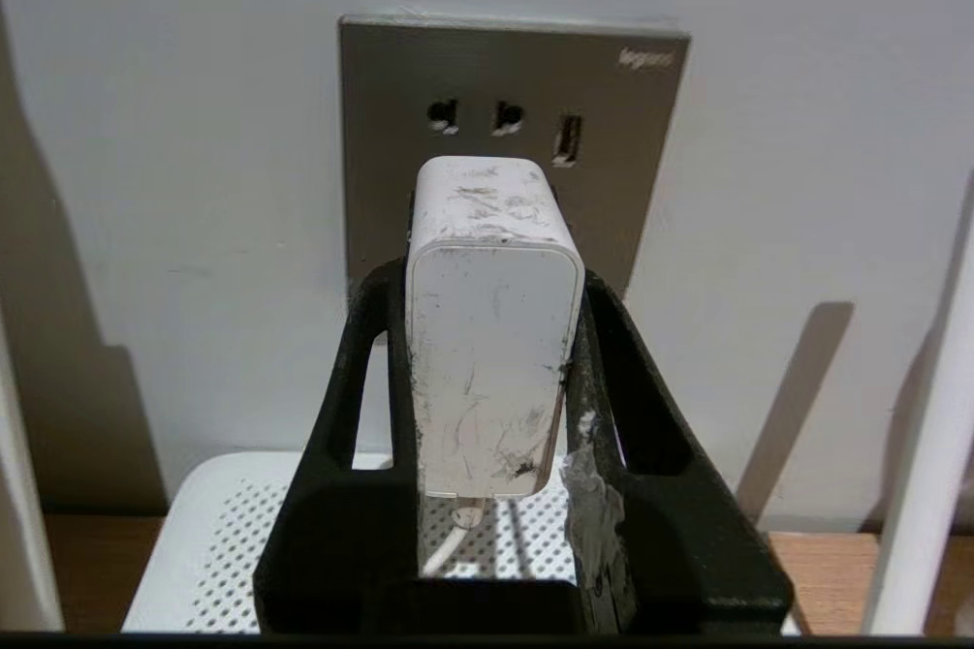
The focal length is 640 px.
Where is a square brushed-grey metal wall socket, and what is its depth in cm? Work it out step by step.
Position in the image: (584, 78)
Edge pixels: (344, 153), (661, 153)
Apparent span = 661 - 344 = 317 px
True span ≈ 8.9 cm
Distance = focal length × true span / apparent span = 640 × 8.9 / 317 = 18.0 cm
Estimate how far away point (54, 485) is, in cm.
25.3
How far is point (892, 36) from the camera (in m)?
0.173
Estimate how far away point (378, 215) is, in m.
0.186
